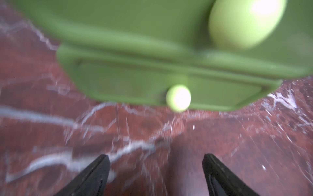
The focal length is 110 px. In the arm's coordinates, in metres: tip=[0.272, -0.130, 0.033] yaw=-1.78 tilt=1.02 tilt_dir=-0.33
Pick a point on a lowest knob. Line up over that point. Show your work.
Lowest knob: pixel (178, 98)
Spot straight below the gripper: (151, 161)
Offset right in the image ~ 0.014 m
Offset up in the image ~ 0.042 m
Image right, in the arm's axes = (cos(yaw), sin(yaw)) = (cos(-1.78), sin(-1.78)) = (-0.208, -0.978)
Image up, in the arm's axes = (-sin(yaw), cos(yaw)) = (0.978, -0.208)
Move = offset right * image right + offset up * image up = 0.014 * (-0.208, -0.978) + 0.042 * (0.978, -0.208) = (0.038, -0.022) m
New position = tip + move = (0.272, -0.130) + (0.038, -0.022) = (0.310, -0.152) m
Distance to move = sqrt(0.038**2 + (-0.022)**2) = 0.044 m
Lined up before moving (within 0.02 m)? 0.044 >= 0.02, so no
